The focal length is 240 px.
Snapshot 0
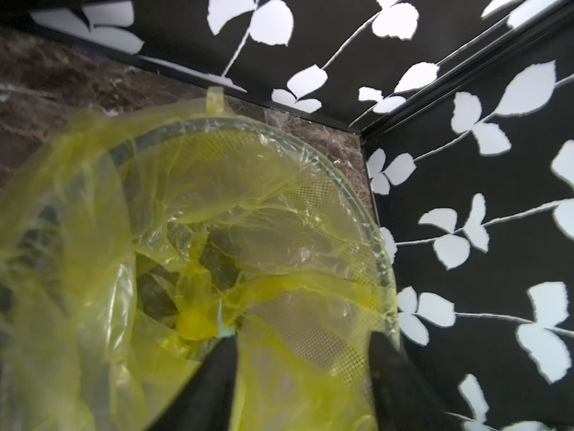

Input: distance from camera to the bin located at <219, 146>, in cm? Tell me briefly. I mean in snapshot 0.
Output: It's 17.8cm away.
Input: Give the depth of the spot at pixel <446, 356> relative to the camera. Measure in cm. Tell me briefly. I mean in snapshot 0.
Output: 58.5cm from the camera.
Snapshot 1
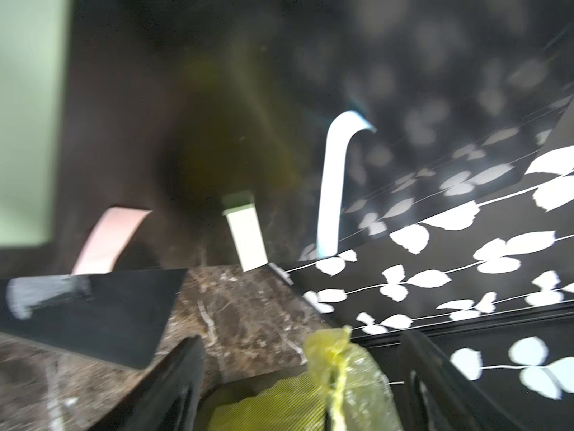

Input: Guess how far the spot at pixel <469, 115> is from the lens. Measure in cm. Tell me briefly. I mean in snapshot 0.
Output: I'd estimate 53.6cm.
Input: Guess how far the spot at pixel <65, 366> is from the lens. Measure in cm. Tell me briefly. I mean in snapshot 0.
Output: 10.4cm from the camera.
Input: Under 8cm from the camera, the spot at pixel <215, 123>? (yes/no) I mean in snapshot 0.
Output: no
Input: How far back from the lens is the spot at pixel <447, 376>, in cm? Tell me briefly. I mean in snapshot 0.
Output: Roughly 58.4cm.
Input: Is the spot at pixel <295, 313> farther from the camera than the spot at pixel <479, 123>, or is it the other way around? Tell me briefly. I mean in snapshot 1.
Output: Looks like the spot at pixel <295, 313>.
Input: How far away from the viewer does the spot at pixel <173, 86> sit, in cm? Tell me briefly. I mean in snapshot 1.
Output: About 9.2cm.
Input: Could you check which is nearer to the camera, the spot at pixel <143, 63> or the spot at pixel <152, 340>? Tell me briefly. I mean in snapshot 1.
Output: The spot at pixel <143, 63> is the nearer one.
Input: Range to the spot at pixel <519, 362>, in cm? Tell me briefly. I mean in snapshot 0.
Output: Roughly 47.5cm from the viewpoint.
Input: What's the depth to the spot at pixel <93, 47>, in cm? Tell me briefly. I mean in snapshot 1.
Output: Maybe 7.4cm.
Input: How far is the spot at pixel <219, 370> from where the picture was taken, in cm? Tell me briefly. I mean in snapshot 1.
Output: 46.3cm, roughly.
